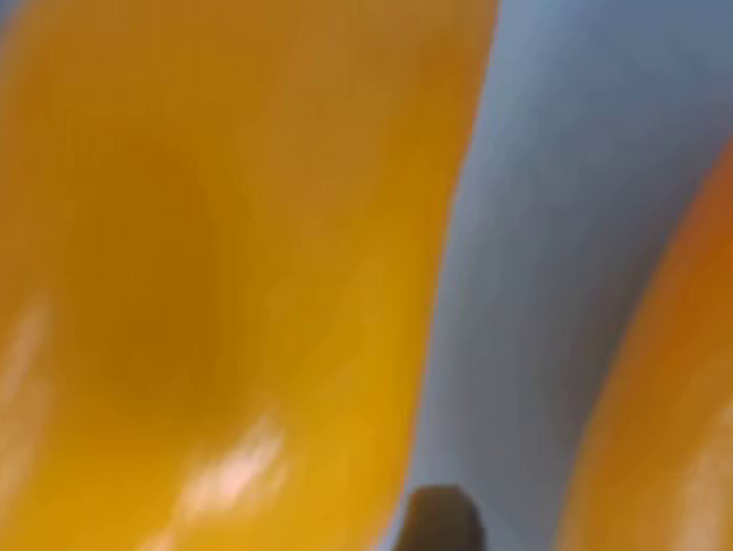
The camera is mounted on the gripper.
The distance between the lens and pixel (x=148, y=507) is 140 millimetres.
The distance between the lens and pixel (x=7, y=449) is 141 millimetres.
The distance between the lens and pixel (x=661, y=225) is 213 millimetres.
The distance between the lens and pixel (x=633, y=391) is 167 millimetres.
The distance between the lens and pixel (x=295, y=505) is 145 millimetres.
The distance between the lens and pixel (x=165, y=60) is 145 millimetres.
